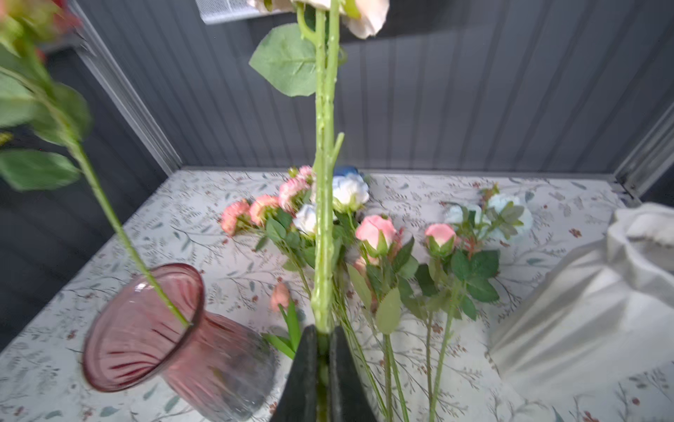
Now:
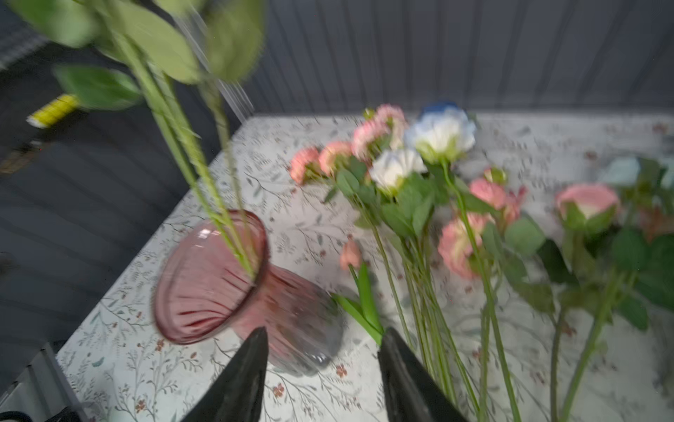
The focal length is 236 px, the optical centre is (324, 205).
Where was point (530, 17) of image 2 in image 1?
[396, 113]
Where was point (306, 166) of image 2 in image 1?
[238, 217]
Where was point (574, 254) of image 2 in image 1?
[436, 273]
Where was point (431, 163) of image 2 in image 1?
[340, 212]
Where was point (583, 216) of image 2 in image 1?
[438, 245]
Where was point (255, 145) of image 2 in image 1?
[183, 198]
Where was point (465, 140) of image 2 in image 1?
[362, 196]
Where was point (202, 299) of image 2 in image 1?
[133, 352]
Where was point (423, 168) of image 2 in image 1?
[334, 217]
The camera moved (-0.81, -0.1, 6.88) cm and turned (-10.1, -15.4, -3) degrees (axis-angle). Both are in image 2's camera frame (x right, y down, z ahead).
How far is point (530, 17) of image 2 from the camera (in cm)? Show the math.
Same point in image 1: (396, 113)
Lens distortion: small, but non-square pixels can throw off triangulation
Estimated depth ≈ 35.6 cm
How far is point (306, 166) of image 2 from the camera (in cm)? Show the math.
Same point in image 1: (238, 217)
Lens distortion: small
Corrected for the turn = (238, 217) rotated by (10.1, 15.4, 3) degrees = (305, 173)
Parallax in y = 173 − 166 = 7 px, too small to triangulate
Estimated depth ≈ 46.4 cm
